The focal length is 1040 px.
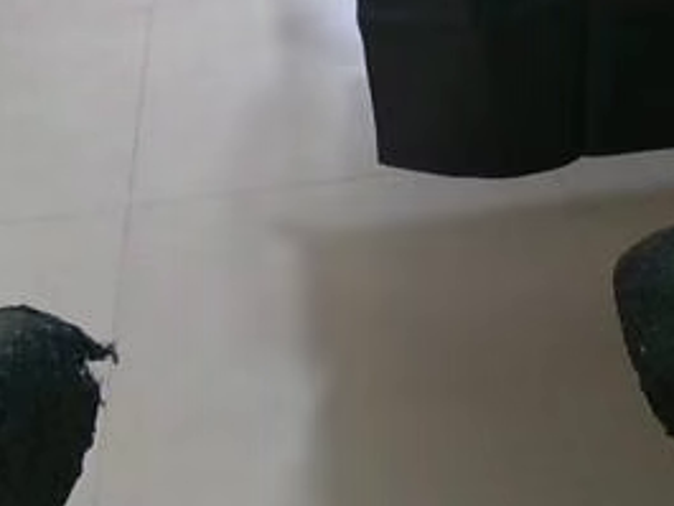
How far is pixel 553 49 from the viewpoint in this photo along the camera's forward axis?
933 millimetres

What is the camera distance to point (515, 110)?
0.974m

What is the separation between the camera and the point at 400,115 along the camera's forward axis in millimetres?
1006

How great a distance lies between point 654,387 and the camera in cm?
9.7

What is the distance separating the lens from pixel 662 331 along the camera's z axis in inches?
3.68

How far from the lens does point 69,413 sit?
0.097 metres

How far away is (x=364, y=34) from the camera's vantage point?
95.5cm
